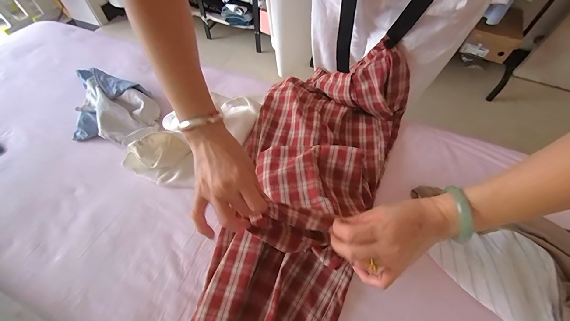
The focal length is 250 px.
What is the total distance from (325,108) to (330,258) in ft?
1.20

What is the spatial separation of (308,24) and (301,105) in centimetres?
70.4

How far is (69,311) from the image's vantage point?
1.309ft

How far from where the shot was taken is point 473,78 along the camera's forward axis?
1467 millimetres

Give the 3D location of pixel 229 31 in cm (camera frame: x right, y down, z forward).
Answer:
(-32.2, -74.2, 146.2)

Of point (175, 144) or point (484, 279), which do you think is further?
point (175, 144)

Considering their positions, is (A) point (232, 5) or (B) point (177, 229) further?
(A) point (232, 5)

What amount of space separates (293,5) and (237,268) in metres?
1.04

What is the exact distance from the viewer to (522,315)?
1.293 feet

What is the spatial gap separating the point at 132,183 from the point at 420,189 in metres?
0.61

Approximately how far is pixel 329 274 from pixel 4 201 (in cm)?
64.7

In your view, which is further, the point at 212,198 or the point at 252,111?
the point at 252,111

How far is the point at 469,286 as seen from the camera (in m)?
0.43

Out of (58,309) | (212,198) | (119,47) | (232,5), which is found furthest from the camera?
(232,5)

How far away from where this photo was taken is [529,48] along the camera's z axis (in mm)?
1353

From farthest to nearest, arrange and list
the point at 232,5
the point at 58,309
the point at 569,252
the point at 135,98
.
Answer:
the point at 232,5, the point at 135,98, the point at 569,252, the point at 58,309

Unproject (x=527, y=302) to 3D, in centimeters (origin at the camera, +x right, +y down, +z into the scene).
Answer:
(38.2, 22.3, 39.8)

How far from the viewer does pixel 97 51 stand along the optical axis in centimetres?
78.0

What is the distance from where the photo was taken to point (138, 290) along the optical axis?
42.5cm

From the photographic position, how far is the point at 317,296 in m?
0.42

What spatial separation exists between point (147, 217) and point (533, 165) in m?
0.58

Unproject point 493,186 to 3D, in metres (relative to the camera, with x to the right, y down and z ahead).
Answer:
(0.230, 0.029, 0.279)

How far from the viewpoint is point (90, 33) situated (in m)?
0.85
